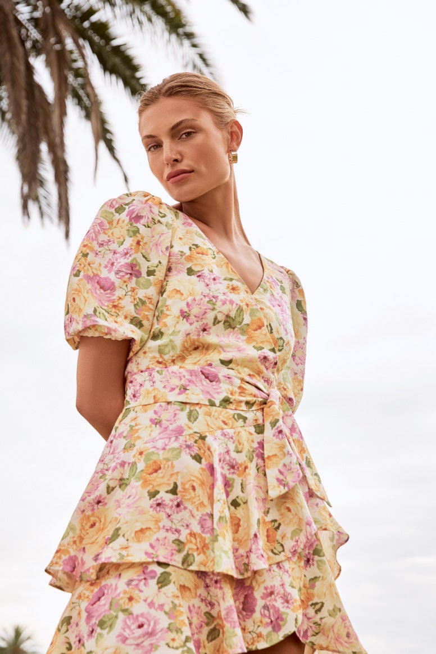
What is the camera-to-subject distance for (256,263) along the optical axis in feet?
7.99

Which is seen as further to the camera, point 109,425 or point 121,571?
point 109,425

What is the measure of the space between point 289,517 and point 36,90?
6496 millimetres

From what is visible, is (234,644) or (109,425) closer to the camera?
(234,644)

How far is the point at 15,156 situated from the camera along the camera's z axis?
746 cm

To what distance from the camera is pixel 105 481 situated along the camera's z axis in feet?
6.16

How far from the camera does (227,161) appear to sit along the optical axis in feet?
7.79

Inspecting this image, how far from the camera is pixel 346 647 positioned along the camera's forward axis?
196 cm

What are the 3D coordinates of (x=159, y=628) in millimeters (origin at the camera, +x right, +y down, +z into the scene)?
(-111, 575, 1642)

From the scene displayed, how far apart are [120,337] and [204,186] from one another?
0.58 metres

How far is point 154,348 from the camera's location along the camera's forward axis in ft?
6.52

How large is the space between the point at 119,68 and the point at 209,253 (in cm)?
627

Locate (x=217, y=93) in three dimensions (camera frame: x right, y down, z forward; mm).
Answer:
(-2, -642, 2365)

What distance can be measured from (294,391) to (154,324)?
67cm

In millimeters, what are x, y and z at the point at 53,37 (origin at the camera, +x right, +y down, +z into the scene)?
(-1317, -2320, 6902)

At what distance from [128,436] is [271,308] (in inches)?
20.8

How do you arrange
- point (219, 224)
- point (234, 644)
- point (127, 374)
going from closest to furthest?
point (234, 644)
point (127, 374)
point (219, 224)

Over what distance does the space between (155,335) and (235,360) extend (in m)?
0.19

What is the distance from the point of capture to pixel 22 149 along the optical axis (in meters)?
6.98

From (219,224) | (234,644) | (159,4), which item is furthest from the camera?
(159,4)

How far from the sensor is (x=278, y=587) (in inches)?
72.9

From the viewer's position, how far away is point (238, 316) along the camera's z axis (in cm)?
206
